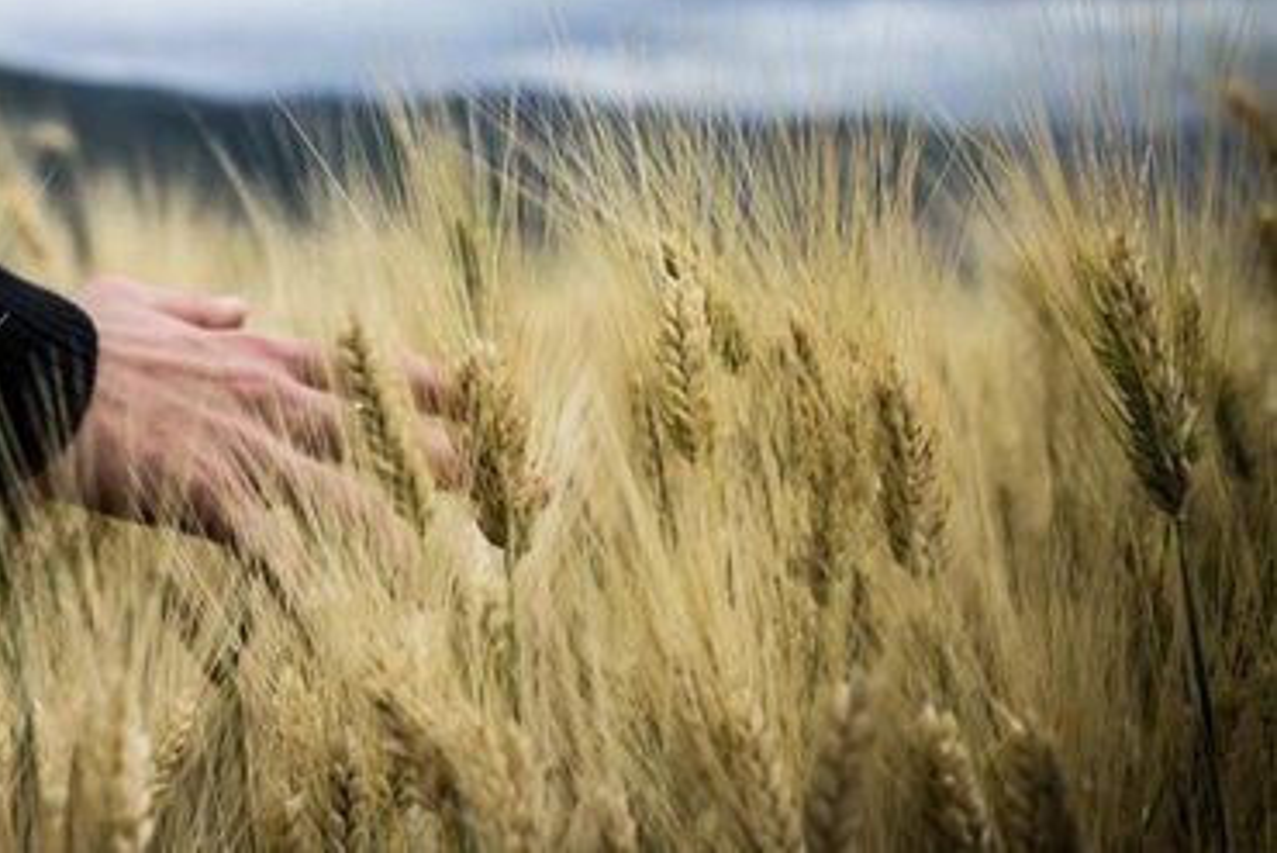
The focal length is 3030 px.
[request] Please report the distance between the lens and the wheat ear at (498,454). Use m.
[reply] 1.050 metres
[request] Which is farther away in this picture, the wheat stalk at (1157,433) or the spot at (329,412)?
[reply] The spot at (329,412)
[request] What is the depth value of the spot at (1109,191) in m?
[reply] 1.100 metres
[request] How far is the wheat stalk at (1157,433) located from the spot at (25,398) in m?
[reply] 0.427 metres
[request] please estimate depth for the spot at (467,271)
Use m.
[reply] 1.147 metres
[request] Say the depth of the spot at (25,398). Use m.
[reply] 1.183 metres
